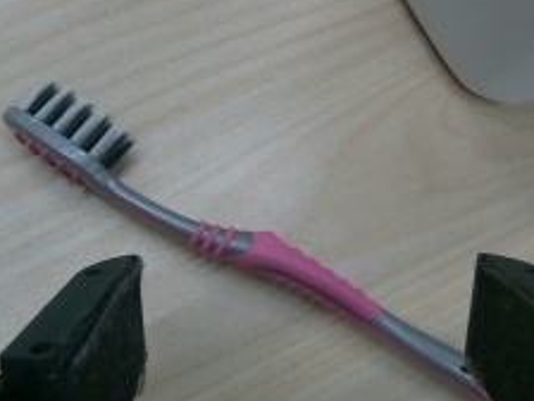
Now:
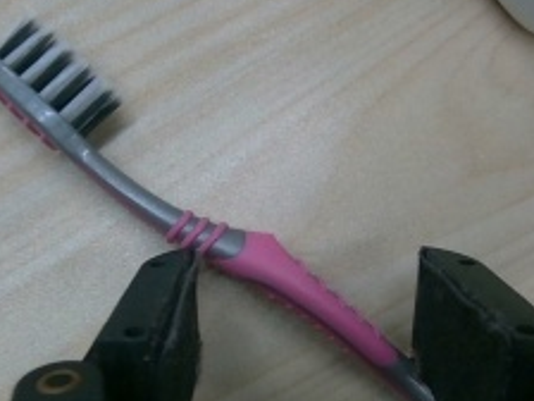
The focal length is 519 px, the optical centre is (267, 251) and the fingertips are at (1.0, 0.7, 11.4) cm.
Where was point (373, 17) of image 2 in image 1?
[356, 69]
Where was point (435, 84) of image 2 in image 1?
[401, 123]
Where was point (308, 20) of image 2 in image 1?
[307, 66]
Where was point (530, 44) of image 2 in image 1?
[470, 101]
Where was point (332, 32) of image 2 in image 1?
[325, 77]
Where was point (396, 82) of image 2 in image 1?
[372, 119]
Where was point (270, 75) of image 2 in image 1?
[277, 104]
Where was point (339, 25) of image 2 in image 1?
[330, 72]
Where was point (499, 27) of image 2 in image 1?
[448, 86]
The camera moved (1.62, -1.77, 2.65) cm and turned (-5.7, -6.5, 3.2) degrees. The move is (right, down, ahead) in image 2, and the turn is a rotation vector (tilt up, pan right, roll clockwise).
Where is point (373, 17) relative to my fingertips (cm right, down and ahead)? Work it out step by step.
In image 1: (356, 69)
Lens distortion: small
Corrected for the turn = (356, 69) rotated by (5.7, 6.5, -3.2) degrees = (411, -4)
Shift in x = 411 − 373 = 38 px
Pixels from centre = 411 − 267 = 144 px
Depth = (focal length × move right − pixels from centre × move ahead) ÷ shift = (519 × 1.62 − 144 × 2.65) ÷ 38 = (840.78 − 381.6) ÷ 38 = 459.18 ÷ 38 = 12.1 cm
Right of the camera = (x − centre x) × depth ÷ focal length = (373 − 267) × 12.1 ÷ 519 = 2.5 cm
Down from the camera = (y − centre y) × depth ÷ focal length = (17 − 251) × 12.1 ÷ 519 = -5.5 cm
Offset = (right, down, depth) − fingertips = (2.5, -5.5, 12.1) − (1.0, 0.7, 11.4) = (1.5, -6.2, 0.7) cm
Would closing now pinch that exact spot? no
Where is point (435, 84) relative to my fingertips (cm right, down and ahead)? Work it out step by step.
In image 1: (401, 123)
Lens distortion: small
Corrected for the turn = (401, 123) rotated by (5.7, 6.5, -3.2) degrees = (462, 51)
Shift in y = 51 − 84 = -33 px
Pixels from centre = 51 − 251 = -200 px
Depth = (focal length × move down − pixels from centre × move ahead) ÷ shift = (519 × (-1.77) − (-200) × 2.65) ÷ (-33) = (-918.63 − (-530)) ÷ (-33) = -388.63 ÷ (-33) = 11.8 cm
Right of the camera = (x − centre x) × depth ÷ focal length = (435 − 267) × 11.8 ÷ 519 = 3.8 cm
Down from the camera = (y − centre y) × depth ÷ focal length = (84 − 251) × 11.8 ÷ 519 = -3.8 cm
Offset = (right, down, depth) − fingertips = (3.8, -3.8, 11.8) − (1.0, 0.7, 11.4) = (2.8, -4.5, 0.4) cm
Would closing now pinch that exact spot? no
